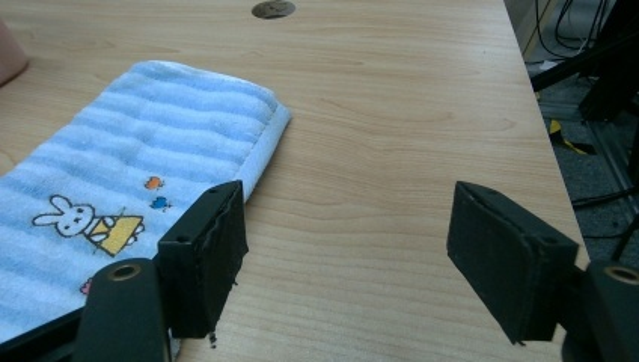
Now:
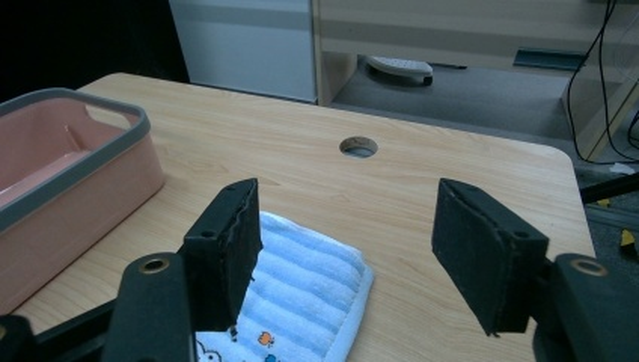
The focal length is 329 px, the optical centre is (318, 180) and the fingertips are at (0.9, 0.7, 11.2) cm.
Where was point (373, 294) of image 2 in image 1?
[290, 133]
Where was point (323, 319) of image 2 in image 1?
[226, 152]
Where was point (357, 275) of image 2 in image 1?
[267, 108]
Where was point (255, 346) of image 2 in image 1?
[140, 191]
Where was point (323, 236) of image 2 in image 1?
[224, 76]
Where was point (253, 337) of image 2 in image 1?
[138, 182]
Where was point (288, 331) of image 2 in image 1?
[181, 169]
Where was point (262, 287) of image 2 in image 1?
[150, 135]
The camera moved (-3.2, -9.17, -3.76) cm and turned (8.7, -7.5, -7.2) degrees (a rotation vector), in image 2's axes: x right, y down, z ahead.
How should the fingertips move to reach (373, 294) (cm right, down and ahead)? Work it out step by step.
Match in image 1: (290, 133)
Lens distortion: small
Without the rotation = (290, 133) rotated by (-8.7, 7.5, 7.2) degrees = (336, 183)
Parallax in y = 183 - 294 = -111 px
Pixels from centre = 183 - 180 = 3 px
Depth = (focal length * move down - pixels from centre * move ahead) / parallax = (329 * (-9.17) - 3 * (-3.76)) / (-111) = (-3016.93 - (-11.28)) / (-111) = -3005.65 / (-111) = 27.1 cm
Right of the camera = (x - centre x) * depth / focal length = (373 - 318) * 27.1 / 329 = 4.5 cm
Down from the camera = (y - centre y) * depth / focal length = (294 - 180) * 27.1 / 329 = 9.4 cm
Offset = (right, down, depth) - fingertips = (4.5, 9.4, 27.1) - (0.9, 0.7, 11.2) = (3.6, 8.7, 15.9) cm
If I closed now, would that point be between the fingertips? no
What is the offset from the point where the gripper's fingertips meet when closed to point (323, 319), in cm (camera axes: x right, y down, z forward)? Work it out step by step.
Match in image 1: (226, 152)
Lens distortion: small
Without the rotation = (226, 152) rotated by (-8.7, 7.5, 7.2) degrees = (272, 194)
Parallax in y = 194 - 319 = -125 px
Pixels from centre = 194 - 180 = 14 px
Depth = (focal length * move down - pixels from centre * move ahead) / parallax = (329 * (-9.17) - 14 * (-3.76)) / (-125) = (-3016.93 - (-52.64)) / (-125) = -2964.29 / (-125) = 23.7 cm
Right of the camera = (x - centre x) * depth / focal length = (323 - 318) * 23.7 / 329 = 0.4 cm
Down from the camera = (y - centre y) * depth / focal length = (319 - 180) * 23.7 / 329 = 10.0 cm
Offset = (right, down, depth) - fingertips = (0.4, 10.0, 23.7) - (0.9, 0.7, 11.2) = (-0.5, 9.3, 12.5) cm
If I closed now, would that point be between the fingertips? no
